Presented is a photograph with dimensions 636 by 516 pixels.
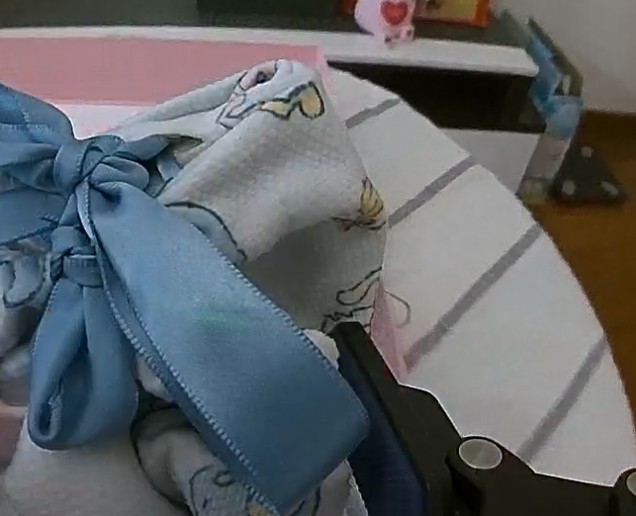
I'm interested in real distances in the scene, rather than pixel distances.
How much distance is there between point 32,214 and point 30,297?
0.046 feet

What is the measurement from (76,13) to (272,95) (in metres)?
1.179

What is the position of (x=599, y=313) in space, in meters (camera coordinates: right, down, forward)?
(0.682, 0.146, 1.353)

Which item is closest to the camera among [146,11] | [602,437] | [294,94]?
[294,94]

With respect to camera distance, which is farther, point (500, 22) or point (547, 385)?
point (500, 22)

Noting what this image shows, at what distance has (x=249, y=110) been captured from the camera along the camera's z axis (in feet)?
0.355

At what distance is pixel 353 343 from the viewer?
0.353 feet

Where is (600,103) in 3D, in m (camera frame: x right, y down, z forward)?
(0.950, -0.456, 1.807)

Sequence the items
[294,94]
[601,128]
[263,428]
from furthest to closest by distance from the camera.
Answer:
[601,128] → [294,94] → [263,428]

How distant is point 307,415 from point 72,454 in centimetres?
3.7

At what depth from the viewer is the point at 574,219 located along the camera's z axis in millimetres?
1565

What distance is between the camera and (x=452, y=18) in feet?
4.154

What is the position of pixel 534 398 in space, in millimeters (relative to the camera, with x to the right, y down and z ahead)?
(103, 66, 267)

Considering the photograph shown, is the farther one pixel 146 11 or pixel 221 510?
pixel 146 11

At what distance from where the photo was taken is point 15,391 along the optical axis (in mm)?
92

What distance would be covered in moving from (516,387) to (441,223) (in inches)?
4.11

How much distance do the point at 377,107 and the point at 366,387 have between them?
1.067 feet

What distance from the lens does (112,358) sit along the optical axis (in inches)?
3.29

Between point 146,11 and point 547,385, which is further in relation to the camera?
point 146,11

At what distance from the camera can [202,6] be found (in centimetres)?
115.2

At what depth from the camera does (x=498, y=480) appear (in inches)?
3.08

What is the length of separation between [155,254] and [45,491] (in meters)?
0.042

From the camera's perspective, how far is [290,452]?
0.081 m
